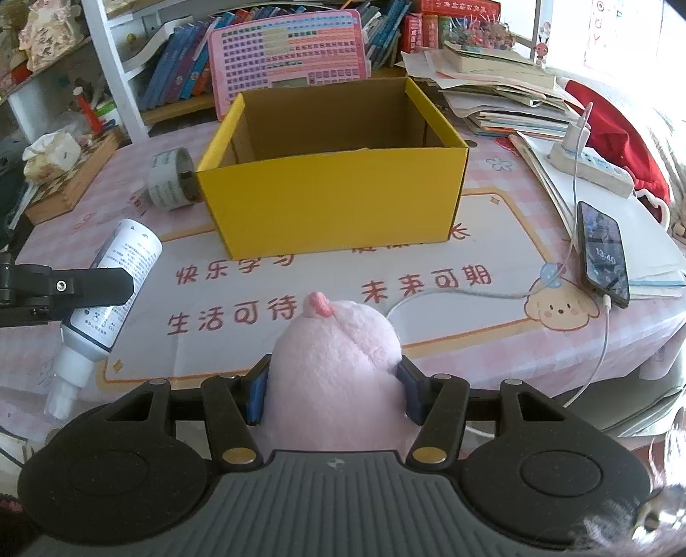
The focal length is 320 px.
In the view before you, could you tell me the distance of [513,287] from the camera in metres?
0.309

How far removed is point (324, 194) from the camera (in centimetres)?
28.6

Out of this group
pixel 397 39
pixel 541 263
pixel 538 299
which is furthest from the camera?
pixel 397 39

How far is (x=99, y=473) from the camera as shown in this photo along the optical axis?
4.0 centimetres

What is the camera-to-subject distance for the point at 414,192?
0.292 meters

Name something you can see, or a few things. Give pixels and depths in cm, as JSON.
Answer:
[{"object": "yellow box", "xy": [332, 205], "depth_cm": 29.7}, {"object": "pink plush toy", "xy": [333, 377], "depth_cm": 11.1}]

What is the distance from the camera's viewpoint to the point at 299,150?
0.471m

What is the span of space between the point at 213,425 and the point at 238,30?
0.724 m

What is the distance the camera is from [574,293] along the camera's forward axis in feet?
0.980

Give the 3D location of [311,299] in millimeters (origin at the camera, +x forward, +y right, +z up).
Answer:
(136, -13, -9)

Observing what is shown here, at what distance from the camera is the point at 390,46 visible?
1.978ft

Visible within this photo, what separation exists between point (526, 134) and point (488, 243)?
31.5cm

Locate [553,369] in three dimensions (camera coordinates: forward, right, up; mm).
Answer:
(258, 205, -86)

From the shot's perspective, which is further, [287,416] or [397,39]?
[397,39]

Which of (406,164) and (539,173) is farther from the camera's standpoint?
(539,173)

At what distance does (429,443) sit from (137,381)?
303 millimetres

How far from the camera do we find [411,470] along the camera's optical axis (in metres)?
0.054

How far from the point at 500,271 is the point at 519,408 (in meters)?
0.283
